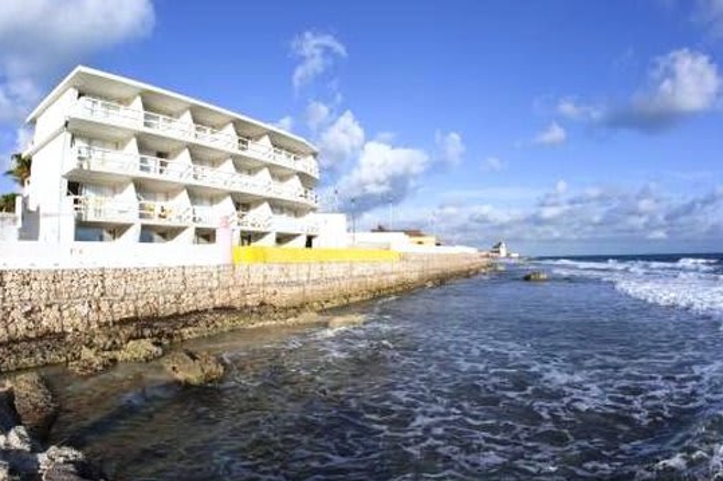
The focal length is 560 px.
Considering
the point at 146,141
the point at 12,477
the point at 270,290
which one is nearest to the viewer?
the point at 12,477

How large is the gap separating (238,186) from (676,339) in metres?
26.6

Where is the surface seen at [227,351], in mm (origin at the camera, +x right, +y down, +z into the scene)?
(-4275, 3542, 17417)

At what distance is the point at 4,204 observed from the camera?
159ft

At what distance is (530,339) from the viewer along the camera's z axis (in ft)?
67.5

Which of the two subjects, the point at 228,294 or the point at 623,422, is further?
the point at 228,294

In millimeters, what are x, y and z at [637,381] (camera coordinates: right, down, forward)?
(6779, 3482, 14109)

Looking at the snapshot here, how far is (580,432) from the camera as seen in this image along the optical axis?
34.0ft

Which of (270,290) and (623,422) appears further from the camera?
(270,290)

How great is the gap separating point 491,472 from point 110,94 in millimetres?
31247

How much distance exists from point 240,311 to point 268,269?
4236mm

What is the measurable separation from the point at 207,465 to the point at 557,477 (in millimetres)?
5284

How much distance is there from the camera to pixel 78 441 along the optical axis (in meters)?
9.36

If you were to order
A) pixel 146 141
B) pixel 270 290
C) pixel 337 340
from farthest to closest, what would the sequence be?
pixel 146 141 → pixel 270 290 → pixel 337 340

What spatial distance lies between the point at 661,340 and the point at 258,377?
14.2m

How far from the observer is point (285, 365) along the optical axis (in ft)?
51.6

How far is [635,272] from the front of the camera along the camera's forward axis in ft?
234

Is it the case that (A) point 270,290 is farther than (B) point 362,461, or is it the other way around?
(A) point 270,290

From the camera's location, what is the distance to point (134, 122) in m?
30.8

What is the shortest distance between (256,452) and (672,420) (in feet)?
25.9

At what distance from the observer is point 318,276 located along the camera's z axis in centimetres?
3201

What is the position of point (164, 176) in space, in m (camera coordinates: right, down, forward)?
(-11.46, -3.72, 31.85)

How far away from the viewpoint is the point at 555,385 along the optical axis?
13.8 metres
